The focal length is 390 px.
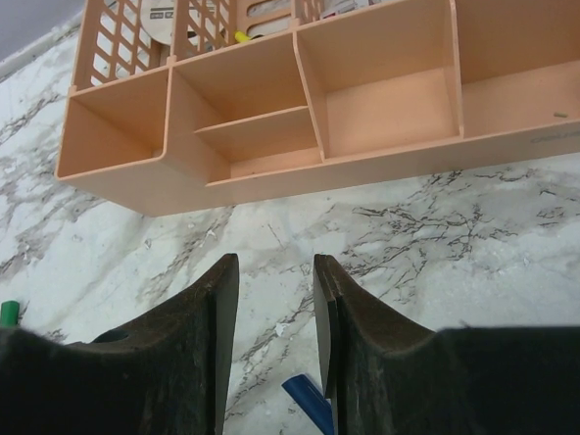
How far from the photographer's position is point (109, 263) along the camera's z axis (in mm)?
321

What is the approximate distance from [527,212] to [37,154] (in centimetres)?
43.6

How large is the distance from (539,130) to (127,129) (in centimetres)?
27.6

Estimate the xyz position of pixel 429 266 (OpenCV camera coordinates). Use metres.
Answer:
(0.086, 0.030, 0.236)

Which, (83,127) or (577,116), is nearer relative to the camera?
(577,116)

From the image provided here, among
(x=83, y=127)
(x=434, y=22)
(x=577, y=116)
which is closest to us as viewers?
(x=434, y=22)

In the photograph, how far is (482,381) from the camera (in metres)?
0.032

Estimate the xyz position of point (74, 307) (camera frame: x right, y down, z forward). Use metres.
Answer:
(-0.179, 0.074, 0.320)

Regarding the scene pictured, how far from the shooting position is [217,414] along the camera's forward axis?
10.1 centimetres

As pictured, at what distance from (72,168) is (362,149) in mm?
189

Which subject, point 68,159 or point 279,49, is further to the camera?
point 68,159

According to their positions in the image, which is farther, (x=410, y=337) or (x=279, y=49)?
(x=279, y=49)

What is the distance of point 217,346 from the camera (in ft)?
0.328

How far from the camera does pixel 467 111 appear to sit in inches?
9.90

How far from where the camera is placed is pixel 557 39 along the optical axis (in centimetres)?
21.8

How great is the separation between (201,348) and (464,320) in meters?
0.186

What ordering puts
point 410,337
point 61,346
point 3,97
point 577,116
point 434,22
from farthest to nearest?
point 3,97, point 577,116, point 434,22, point 410,337, point 61,346

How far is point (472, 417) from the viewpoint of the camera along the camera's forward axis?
3.0cm

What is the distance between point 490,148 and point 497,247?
5.8cm

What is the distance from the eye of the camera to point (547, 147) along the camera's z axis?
0.217 m

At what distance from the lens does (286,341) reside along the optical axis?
253 mm

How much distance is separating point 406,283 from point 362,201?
61mm

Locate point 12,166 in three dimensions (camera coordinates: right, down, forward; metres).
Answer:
(-0.290, -0.054, 0.400)
